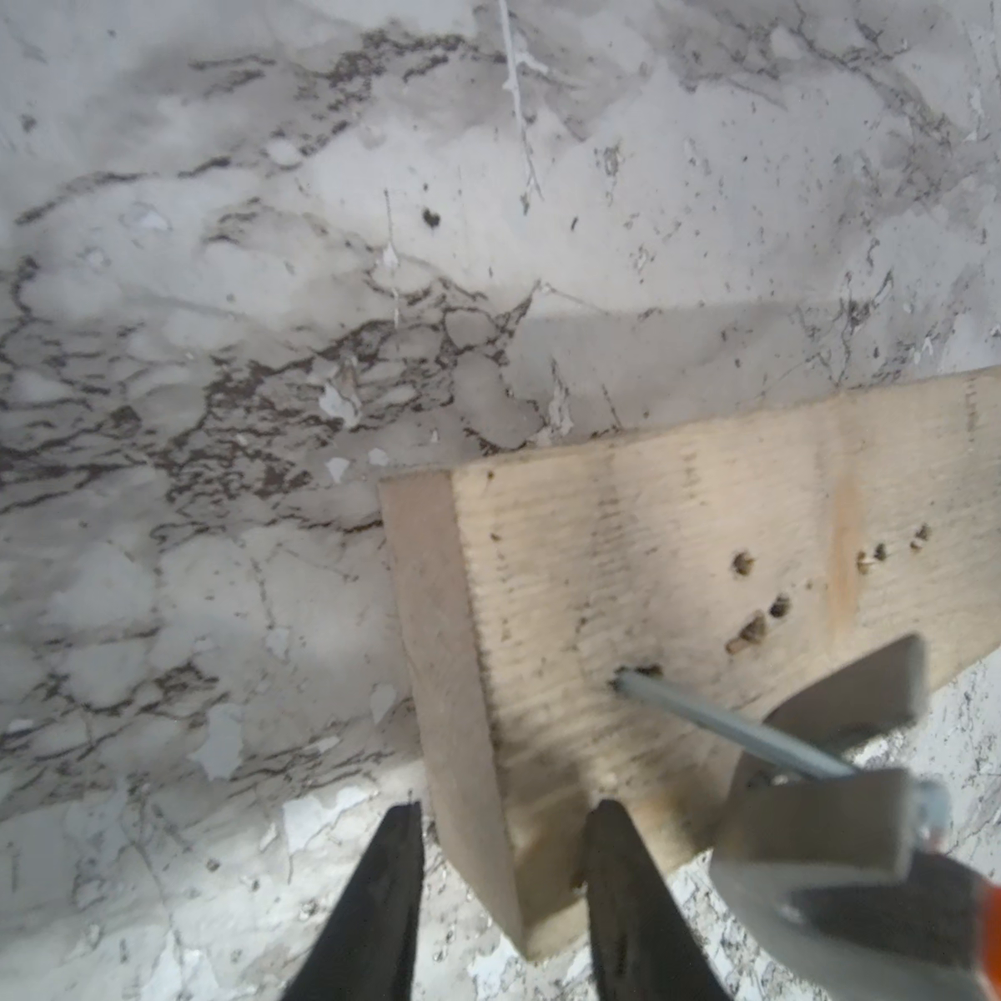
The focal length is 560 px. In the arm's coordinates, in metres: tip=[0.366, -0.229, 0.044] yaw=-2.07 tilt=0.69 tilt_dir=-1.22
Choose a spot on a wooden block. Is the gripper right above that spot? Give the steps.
Wooden block: pixel (762, 520)
Spot straight below the gripper: (489, 827)
Offset right in the picture ≈ 0.056 m
Offset up in the picture ≈ 0.049 m
Picture right, in the arm's axes = (cos(yaw), sin(yaw)) = (cos(-2.07), sin(-2.07)) = (-0.479, -0.878)
Picture up, in the arm's axes = (-sin(yaw), cos(yaw)) = (0.878, -0.479)
Move = offset right · picture right + offset up · picture up = 0.056 · (-0.479, -0.878) + 0.049 · (0.878, -0.479) = (0.016, -0.073) m
Goal = tip + move = (0.366, -0.229) + (0.016, -0.073) = (0.382, -0.302) m
Length of the move = √(0.016² + (-0.073)²) = 0.075 m
Lined up (within 0.02 m)? 0.075 ≥ 0.02, so no
